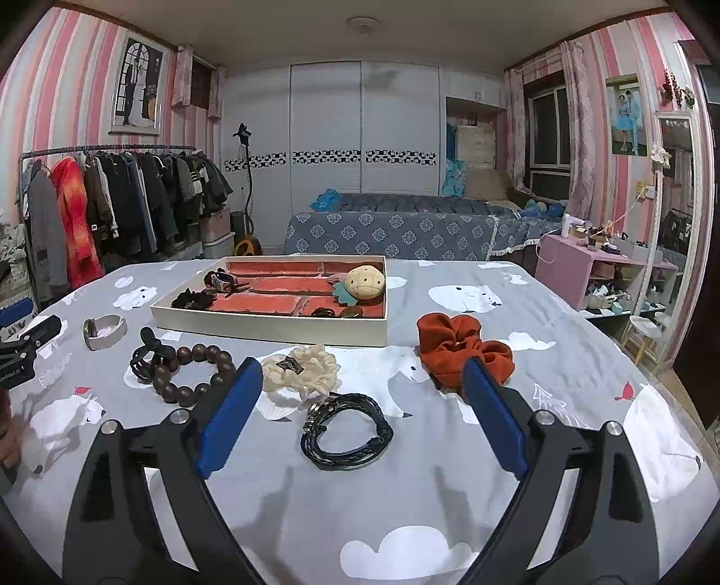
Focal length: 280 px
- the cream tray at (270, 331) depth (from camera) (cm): 31
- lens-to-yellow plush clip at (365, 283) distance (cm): 39
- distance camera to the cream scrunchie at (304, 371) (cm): 24
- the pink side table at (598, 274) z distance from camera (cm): 125
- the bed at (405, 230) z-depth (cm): 159
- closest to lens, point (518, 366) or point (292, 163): point (518, 366)
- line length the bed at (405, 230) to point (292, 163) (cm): 240
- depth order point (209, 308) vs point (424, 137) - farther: point (424, 137)
